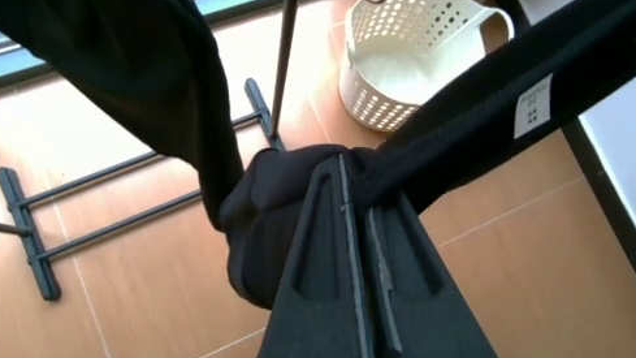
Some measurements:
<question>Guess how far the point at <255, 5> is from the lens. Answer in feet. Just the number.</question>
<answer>4.9</answer>
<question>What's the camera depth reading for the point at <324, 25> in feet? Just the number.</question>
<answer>5.0</answer>
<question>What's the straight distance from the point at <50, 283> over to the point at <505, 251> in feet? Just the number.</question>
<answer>4.7</answer>
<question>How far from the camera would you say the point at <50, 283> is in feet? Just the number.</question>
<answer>3.9</answer>
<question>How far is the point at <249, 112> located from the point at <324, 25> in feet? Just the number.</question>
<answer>1.4</answer>
